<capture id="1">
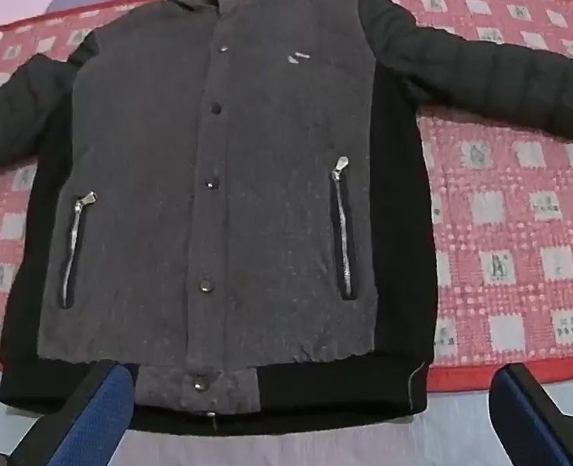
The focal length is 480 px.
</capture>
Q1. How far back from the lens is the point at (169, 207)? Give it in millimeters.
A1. around 514mm

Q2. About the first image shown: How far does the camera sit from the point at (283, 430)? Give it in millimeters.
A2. around 415mm

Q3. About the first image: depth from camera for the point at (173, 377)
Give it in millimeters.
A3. around 424mm

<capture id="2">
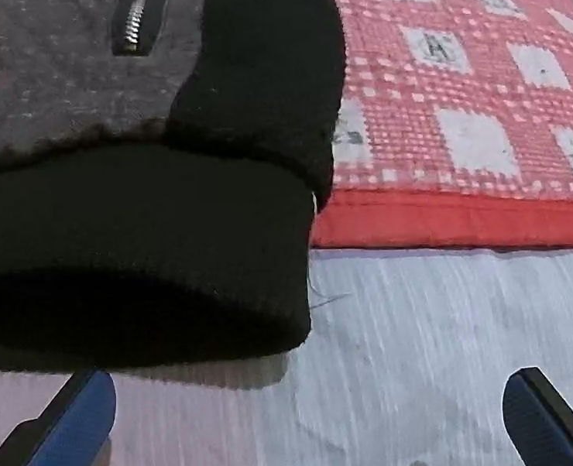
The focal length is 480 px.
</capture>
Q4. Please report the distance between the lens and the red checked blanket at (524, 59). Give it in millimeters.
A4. around 258mm

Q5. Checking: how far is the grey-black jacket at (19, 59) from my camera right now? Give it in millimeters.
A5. around 158mm

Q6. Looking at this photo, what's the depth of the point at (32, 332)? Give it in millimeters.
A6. around 132mm

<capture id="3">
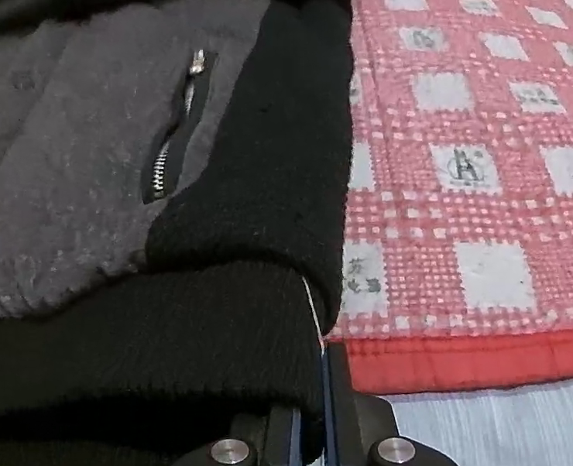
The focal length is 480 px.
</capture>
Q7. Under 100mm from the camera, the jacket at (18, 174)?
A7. no

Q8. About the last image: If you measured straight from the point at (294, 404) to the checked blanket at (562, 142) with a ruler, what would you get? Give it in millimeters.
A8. around 264mm

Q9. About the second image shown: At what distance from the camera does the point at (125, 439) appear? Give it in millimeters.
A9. around 124mm

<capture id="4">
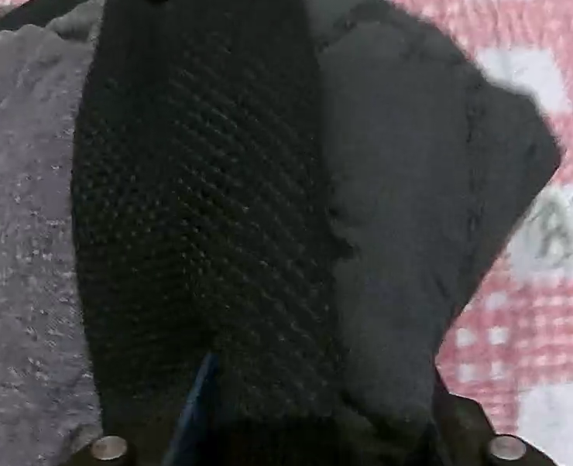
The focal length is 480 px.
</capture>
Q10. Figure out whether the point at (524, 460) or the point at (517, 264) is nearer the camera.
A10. the point at (524, 460)

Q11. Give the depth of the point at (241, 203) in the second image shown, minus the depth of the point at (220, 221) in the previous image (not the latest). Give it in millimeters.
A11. -29mm

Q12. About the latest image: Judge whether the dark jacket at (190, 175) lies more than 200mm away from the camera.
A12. no

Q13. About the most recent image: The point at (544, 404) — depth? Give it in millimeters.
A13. around 134mm

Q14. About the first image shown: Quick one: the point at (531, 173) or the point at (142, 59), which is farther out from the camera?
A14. the point at (142, 59)

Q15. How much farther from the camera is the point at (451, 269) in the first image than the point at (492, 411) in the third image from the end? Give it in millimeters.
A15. 334mm

